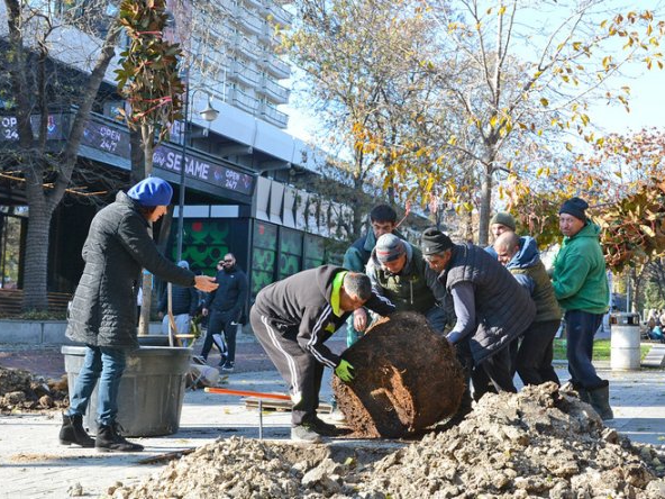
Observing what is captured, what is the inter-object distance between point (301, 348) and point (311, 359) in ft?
0.36

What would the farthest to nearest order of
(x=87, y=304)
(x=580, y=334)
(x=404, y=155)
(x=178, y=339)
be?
(x=404, y=155), (x=178, y=339), (x=580, y=334), (x=87, y=304)

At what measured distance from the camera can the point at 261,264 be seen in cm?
3709

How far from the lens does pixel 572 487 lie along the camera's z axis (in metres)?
4.90

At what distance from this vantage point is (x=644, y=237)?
9449 millimetres

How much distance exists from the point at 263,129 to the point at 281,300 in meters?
38.9

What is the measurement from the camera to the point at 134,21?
30.2 feet

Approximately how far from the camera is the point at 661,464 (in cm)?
609

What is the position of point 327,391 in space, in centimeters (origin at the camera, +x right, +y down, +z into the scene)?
(-6, 183, 1178)

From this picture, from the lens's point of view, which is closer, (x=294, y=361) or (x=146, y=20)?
(x=294, y=361)

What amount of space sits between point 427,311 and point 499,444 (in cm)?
239

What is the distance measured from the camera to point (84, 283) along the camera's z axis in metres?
6.63

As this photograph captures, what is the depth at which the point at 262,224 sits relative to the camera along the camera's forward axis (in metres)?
37.0

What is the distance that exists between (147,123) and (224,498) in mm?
6738

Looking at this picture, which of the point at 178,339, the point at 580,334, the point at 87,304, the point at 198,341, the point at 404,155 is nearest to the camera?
the point at 87,304

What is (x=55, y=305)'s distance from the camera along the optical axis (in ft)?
95.1

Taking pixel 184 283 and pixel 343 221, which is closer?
pixel 184 283

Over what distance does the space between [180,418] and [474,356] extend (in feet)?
8.35

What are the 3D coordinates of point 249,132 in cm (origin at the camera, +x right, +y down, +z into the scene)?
(-392, -558, 4360)

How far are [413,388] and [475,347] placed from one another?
69 centimetres

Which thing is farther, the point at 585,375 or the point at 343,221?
the point at 343,221

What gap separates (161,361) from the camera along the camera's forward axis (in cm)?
732

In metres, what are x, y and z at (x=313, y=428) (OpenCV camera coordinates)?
(-0.14, 1.34, 6.87)
